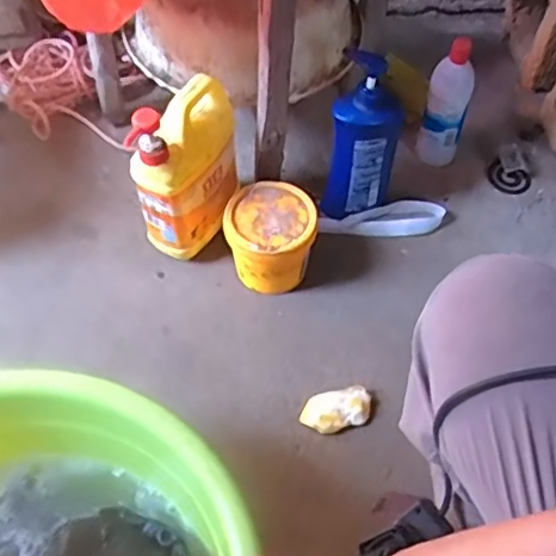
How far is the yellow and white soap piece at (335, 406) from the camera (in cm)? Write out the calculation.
Opposite edges: (298, 419), (372, 404)
Physical span ≈ 8.8 cm
Apparent span = √((372 − 298)² + (419 − 404)²) = 76 px
Focal length ≈ 680 px
Distance from the camera = focal length × physical span ÷ apparent span = 680 × 8.8 ÷ 76 = 78.7 cm
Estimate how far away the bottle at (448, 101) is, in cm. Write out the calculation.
Opposite edges: (465, 36), (432, 166)
Physical span ≈ 18.8 cm
Apparent span = √((465 − 432)² + (166 − 36)²) = 134 px
Distance from the camera = focal length × physical span ÷ apparent span = 680 × 18.8 ÷ 134 = 95.4 cm
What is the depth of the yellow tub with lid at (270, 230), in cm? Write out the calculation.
Opposite edges: (270, 180), (270, 294)
Physical span ≈ 14.6 cm
Apparent span = 294 − 180 = 114 px
Distance from the camera = focal length × physical span ÷ apparent span = 680 × 14.6 ÷ 114 = 87.1 cm
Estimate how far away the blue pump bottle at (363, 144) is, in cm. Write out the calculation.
Opposite edges: (361, 49), (341, 218)
Physical span ≈ 21.9 cm
Apparent span = √((361 − 341)² + (218 − 49)²) = 170 px
Distance from the camera = focal length × physical span ÷ apparent span = 680 × 21.9 ÷ 170 = 87.6 cm
